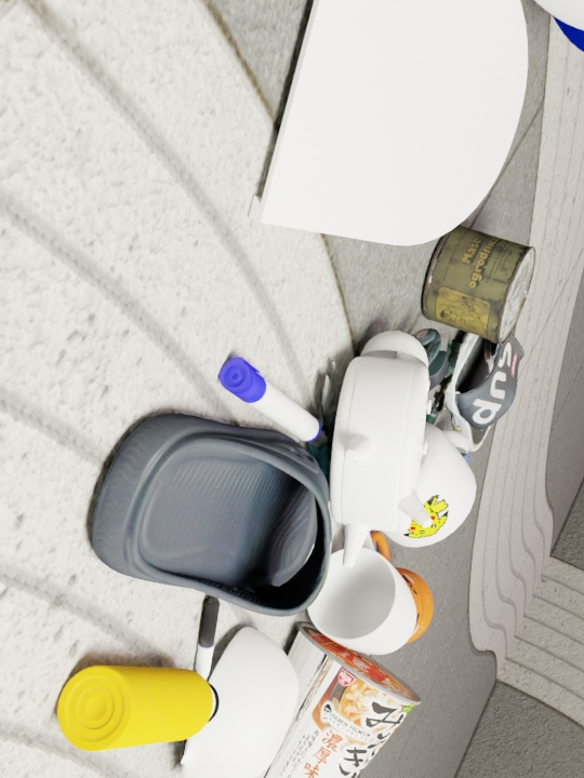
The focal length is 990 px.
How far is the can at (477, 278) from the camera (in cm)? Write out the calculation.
Opposite edges: (493, 235), (461, 330)
Real span ≈ 8.9 cm
Apparent span = √((493 − 461)² + (330 − 235)²) = 100 px
Distance = focal length × real span / apparent span = 990 × 8.9 / 100 = 88.1 cm
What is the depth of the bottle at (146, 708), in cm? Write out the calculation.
Opposite edges: (56, 713), (215, 693)
Real span ≈ 9.4 cm
Apparent span = √((215 − 56)² + (713 − 693)²) = 160 px
Distance = focal length × real span / apparent span = 990 × 9.4 / 160 = 58.2 cm
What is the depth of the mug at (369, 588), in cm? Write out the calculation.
Opposite edges: (331, 554), (403, 646)
Real span ≈ 10.3 cm
Apparent span = √((403 − 331)² + (646 − 554)²) = 117 px
Distance = focal length × real span / apparent span = 990 × 10.3 / 117 = 87.2 cm
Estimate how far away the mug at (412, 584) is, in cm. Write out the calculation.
Opposite edges: (377, 531), (414, 641)
Real span ≈ 11.3 cm
Apparent span = √((414 − 377)² + (641 − 531)²) = 116 px
Distance = focal length × real span / apparent span = 990 × 11.3 / 116 = 96.4 cm
